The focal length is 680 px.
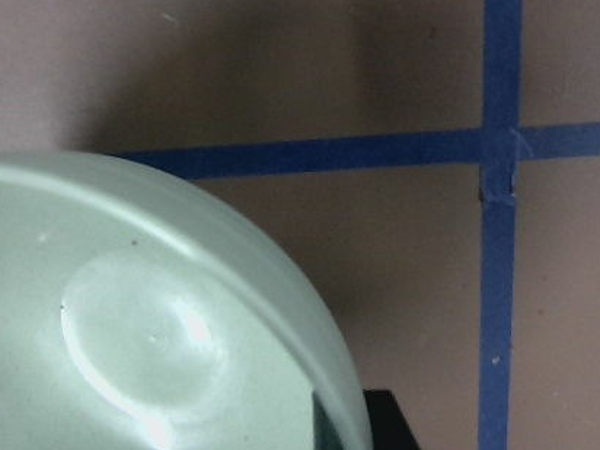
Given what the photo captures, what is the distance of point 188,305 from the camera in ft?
0.600

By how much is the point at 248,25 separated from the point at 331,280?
8.1 cm

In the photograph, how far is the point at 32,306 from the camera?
18.1 centimetres

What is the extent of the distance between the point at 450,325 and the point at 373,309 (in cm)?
2.5

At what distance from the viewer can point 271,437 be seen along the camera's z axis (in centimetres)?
18.4

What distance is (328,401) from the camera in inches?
4.92

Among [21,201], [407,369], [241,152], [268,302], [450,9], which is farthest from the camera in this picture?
[407,369]

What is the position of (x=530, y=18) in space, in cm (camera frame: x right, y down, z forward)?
(6.1, -5.5, 17.5)

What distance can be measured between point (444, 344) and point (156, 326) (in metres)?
0.092

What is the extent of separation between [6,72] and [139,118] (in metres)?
0.040

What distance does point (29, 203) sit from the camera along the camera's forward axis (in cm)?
15.0

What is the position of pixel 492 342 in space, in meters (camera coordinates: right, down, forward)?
(0.062, 0.038, 0.218)

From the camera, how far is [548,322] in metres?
0.214

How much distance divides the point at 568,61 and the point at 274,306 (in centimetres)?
11.1

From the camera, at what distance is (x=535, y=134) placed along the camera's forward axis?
18.9 cm

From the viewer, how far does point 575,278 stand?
0.679 ft

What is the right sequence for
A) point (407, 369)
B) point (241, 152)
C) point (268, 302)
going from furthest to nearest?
point (407, 369) → point (241, 152) → point (268, 302)

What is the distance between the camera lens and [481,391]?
0.226m

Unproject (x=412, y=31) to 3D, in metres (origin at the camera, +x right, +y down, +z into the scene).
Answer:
(0.030, -0.052, 0.179)

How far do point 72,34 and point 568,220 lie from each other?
5.98 inches

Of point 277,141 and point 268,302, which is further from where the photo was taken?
point 277,141

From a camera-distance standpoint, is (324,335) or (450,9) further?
(450,9)

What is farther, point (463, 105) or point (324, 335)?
point (463, 105)
